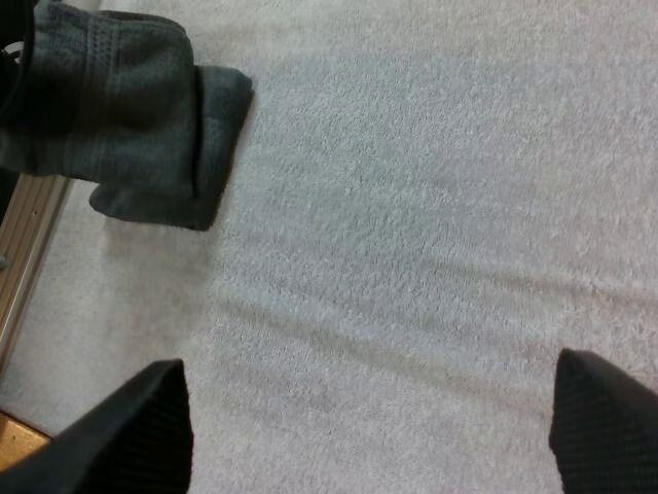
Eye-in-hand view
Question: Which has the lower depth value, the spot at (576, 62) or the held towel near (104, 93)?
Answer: the spot at (576, 62)

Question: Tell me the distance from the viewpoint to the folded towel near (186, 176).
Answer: 51.3 centimeters

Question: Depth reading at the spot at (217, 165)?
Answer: 52.0 centimeters

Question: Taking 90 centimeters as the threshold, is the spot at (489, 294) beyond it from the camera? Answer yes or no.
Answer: no

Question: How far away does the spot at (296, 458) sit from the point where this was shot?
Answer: 42.1 centimeters

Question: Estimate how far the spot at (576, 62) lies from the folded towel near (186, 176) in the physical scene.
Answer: 30.2 centimeters

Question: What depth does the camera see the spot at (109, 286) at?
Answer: 57.4 centimeters

